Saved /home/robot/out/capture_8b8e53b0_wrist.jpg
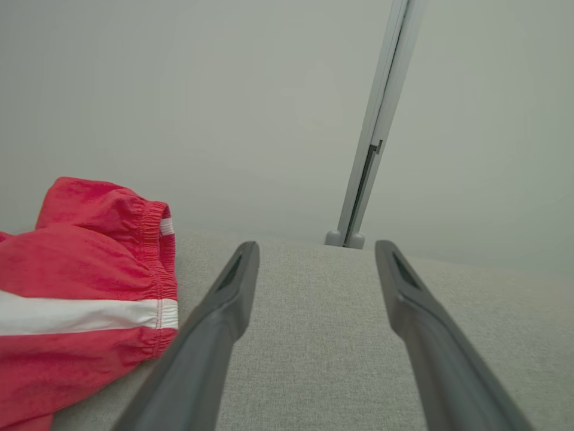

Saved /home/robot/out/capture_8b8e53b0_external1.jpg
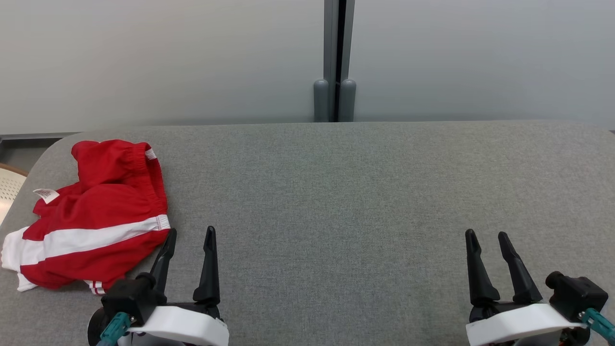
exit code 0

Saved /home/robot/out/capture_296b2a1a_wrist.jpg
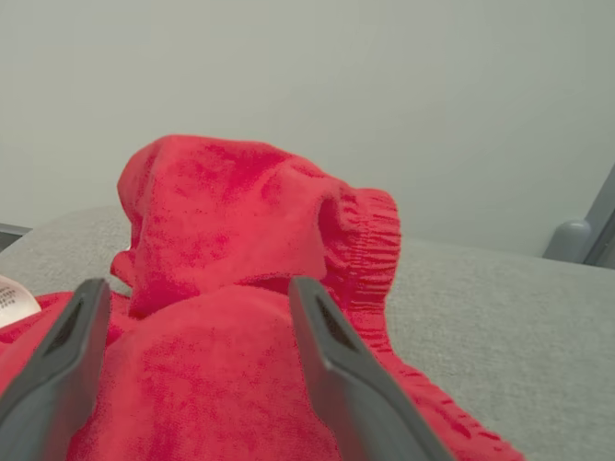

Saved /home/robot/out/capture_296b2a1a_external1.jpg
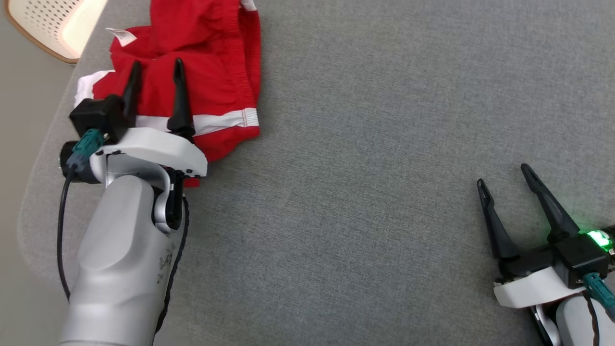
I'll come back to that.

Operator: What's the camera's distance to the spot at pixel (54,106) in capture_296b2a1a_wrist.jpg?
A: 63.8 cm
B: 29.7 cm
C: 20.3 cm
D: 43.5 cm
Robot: A
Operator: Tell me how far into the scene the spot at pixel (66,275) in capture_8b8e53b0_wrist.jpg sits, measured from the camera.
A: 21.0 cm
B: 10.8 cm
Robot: A
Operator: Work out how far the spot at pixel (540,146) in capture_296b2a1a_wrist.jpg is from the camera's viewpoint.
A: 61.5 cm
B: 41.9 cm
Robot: A
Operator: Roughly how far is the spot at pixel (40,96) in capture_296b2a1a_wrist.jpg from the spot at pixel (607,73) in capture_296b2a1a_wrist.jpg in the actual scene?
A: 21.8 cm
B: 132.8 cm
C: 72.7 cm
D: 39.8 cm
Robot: C
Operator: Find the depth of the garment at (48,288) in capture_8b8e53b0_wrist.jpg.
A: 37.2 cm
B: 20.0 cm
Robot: B
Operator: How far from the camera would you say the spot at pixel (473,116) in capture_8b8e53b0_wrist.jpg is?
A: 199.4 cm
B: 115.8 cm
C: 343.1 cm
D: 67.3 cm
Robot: D
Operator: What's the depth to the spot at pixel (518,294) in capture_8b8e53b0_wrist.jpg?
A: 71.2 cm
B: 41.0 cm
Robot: B
